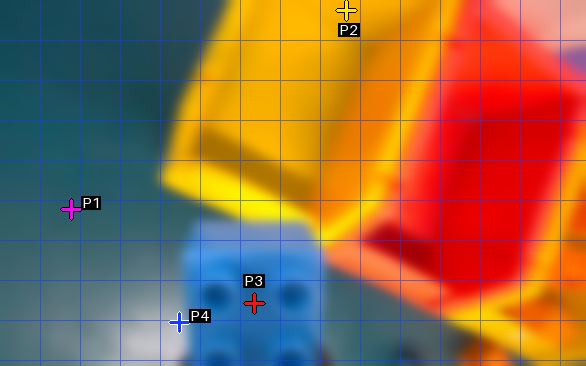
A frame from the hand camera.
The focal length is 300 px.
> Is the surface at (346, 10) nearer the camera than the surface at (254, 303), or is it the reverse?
surface at (254, 303)
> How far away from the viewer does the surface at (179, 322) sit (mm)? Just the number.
222
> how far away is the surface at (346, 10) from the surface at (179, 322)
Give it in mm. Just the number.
254
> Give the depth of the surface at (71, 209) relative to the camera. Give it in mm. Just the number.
193
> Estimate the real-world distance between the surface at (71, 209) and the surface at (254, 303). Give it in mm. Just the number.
194
